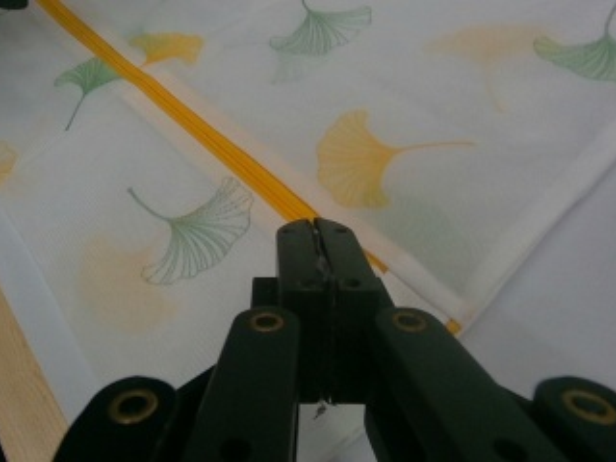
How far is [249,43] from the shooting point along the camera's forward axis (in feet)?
0.751

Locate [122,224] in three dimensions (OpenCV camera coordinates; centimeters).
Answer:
(-8.1, -0.3, 17.6)

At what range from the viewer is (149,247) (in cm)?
16.7

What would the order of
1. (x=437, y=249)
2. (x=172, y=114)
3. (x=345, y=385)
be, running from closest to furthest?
(x=345, y=385)
(x=437, y=249)
(x=172, y=114)

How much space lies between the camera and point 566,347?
13.1 cm

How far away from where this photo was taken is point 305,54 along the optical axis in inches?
8.54

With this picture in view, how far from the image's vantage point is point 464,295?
14.1cm

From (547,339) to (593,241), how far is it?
0.130 ft

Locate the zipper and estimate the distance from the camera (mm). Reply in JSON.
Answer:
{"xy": [187, 116], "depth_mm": 204}

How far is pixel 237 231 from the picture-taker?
16.6cm

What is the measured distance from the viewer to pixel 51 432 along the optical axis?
0.153 meters

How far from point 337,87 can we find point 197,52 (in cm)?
8.8

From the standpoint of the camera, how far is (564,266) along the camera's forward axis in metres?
0.143

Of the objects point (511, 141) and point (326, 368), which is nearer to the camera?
point (326, 368)

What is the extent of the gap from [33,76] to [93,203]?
0.121 meters

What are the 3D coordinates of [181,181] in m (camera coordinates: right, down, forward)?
(-0.056, -0.022, 0.183)

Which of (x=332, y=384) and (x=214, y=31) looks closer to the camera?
(x=332, y=384)
